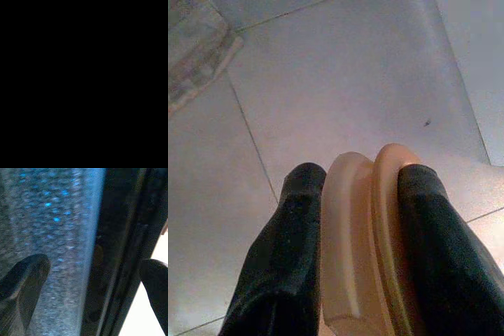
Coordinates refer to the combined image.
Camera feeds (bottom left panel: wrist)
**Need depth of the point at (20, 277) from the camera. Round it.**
~6 cm

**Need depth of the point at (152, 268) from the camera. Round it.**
~9 cm

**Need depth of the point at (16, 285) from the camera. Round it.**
~6 cm

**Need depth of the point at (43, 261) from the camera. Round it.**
~9 cm

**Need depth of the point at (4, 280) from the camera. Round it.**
~6 cm

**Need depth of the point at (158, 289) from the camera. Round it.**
~8 cm

